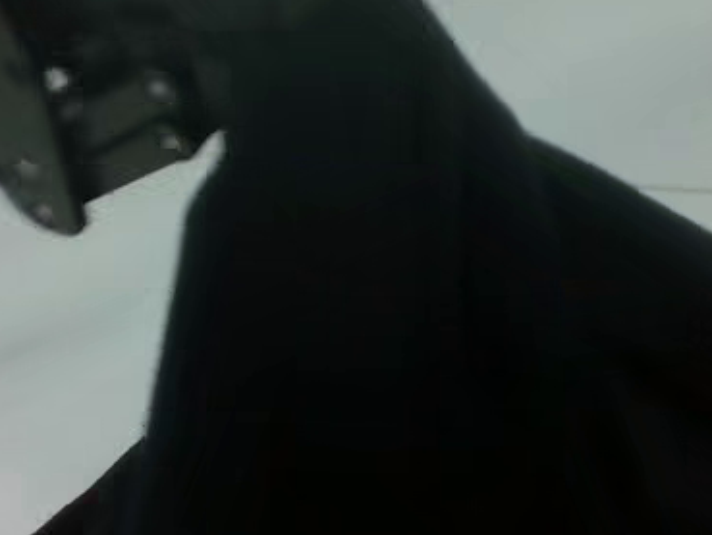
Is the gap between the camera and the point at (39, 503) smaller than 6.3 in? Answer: No
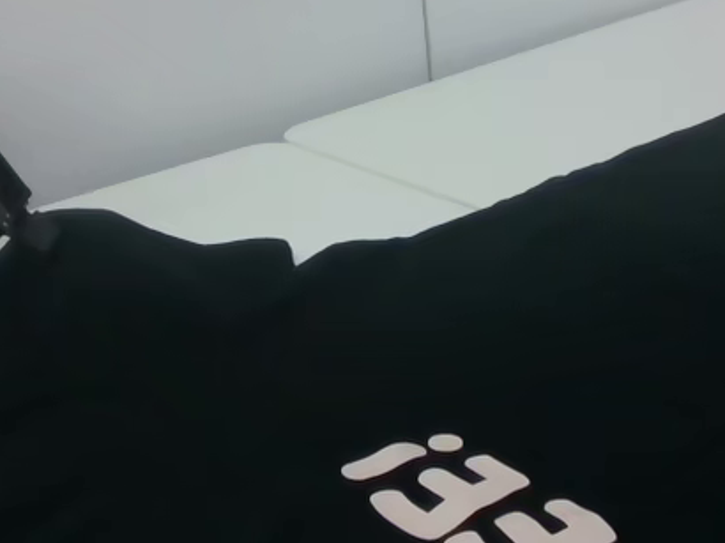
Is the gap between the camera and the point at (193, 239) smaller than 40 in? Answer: Yes
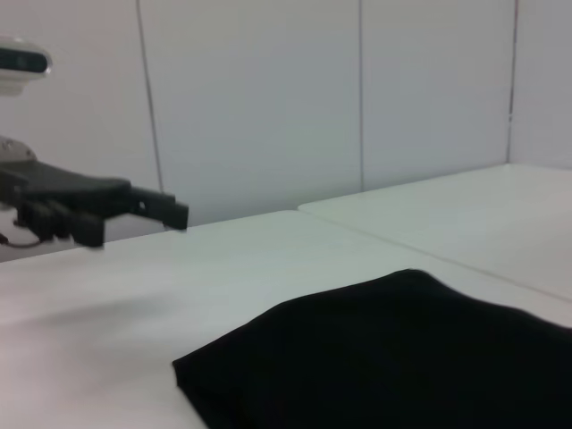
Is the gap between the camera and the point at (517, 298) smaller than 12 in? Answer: No
